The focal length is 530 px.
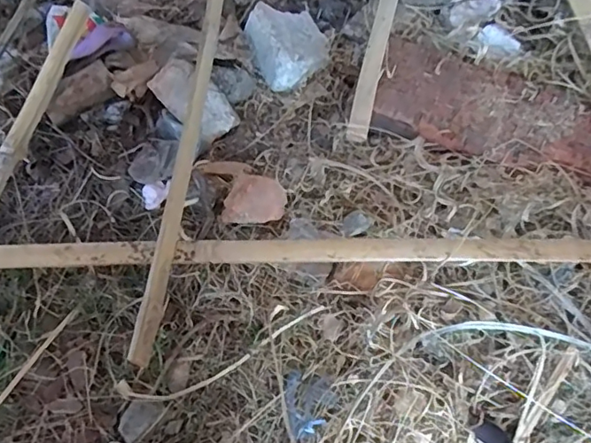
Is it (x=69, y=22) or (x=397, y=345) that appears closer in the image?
(x=397, y=345)

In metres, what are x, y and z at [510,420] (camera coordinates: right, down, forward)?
(0.204, 0.192, 0.532)

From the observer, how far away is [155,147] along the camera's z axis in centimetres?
60.2

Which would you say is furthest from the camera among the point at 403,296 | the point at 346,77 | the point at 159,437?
the point at 346,77

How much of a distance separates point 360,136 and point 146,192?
24.8 cm

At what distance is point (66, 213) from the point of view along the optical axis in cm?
58.8

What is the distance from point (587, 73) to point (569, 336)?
321mm

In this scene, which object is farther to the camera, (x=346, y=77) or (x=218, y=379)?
(x=346, y=77)

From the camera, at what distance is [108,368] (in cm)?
52.9

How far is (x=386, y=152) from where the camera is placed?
641 mm

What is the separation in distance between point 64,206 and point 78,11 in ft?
0.790

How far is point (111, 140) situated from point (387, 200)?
341 mm

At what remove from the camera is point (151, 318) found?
452mm

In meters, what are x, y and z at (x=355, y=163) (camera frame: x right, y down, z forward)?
(0.068, -0.068, 0.638)

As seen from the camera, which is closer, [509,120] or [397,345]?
[397,345]

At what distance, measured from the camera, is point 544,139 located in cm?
61.4

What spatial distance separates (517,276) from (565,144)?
0.156 m

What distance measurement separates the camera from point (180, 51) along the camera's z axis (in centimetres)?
65.0

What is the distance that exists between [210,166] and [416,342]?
0.292 meters

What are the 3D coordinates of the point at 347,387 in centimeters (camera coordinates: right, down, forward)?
(5.0, 16.6, 53.4)

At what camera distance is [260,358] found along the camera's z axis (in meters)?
0.534

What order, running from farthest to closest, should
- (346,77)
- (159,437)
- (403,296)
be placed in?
1. (346,77)
2. (403,296)
3. (159,437)

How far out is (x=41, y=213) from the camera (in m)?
0.592
